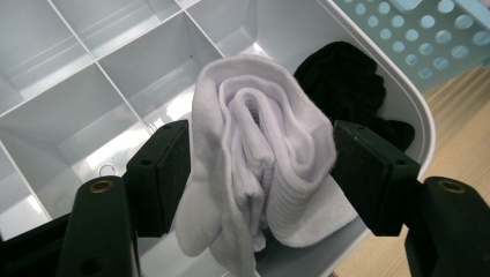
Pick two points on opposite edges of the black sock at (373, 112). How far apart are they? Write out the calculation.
Physical span ≈ 7.2 cm
Opposite edges: (316, 52), (406, 148)
Span in the image = sqrt((406 - 316)^2 + (148 - 52)^2) = 132 px
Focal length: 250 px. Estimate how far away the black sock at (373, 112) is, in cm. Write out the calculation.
Depth = focal length * physical span / span in the image = 250 * 7.2 / 132 = 13.6 cm
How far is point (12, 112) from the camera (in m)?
0.133
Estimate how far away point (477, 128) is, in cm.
22.1
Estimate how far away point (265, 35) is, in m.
0.206
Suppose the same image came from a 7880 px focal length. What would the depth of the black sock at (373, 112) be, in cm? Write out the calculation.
Depth = focal length * physical span / span in the image = 7880 * 7.2 / 132 = 429.8 cm
